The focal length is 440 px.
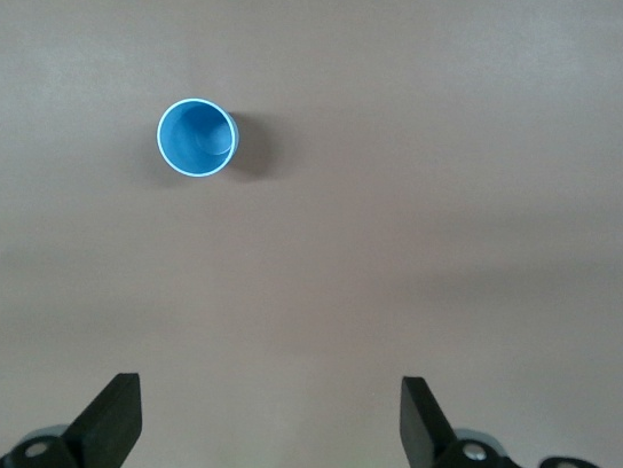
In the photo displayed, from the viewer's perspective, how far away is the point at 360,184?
56.3 centimetres

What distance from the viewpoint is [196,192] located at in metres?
0.56

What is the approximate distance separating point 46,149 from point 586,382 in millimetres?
795

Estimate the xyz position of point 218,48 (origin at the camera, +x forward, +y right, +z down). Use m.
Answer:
(0.523, -0.112, -0.222)

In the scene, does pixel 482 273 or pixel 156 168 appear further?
pixel 482 273

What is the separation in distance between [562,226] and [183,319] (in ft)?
1.70

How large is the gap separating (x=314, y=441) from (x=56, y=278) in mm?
428

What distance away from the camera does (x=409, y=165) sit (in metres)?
0.56

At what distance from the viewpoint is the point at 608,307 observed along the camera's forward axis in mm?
605

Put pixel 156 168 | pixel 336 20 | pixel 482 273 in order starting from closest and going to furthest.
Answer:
1. pixel 336 20
2. pixel 156 168
3. pixel 482 273

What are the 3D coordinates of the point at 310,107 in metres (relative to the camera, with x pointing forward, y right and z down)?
(0.540, -0.001, -0.155)

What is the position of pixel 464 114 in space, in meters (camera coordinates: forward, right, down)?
(0.543, 0.188, -0.147)

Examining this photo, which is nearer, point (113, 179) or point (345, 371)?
point (113, 179)

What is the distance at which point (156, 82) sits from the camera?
1.743 ft

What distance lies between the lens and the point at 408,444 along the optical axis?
141 millimetres

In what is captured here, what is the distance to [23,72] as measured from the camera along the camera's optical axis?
52.7 cm

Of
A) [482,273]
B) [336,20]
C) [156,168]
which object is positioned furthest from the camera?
[482,273]

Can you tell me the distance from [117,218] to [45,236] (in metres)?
0.10

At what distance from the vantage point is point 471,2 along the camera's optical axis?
51.3 cm

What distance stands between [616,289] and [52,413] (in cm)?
81.0

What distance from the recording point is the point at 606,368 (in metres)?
0.63

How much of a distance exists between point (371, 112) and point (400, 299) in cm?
24.8

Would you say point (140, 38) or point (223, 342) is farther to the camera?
point (223, 342)
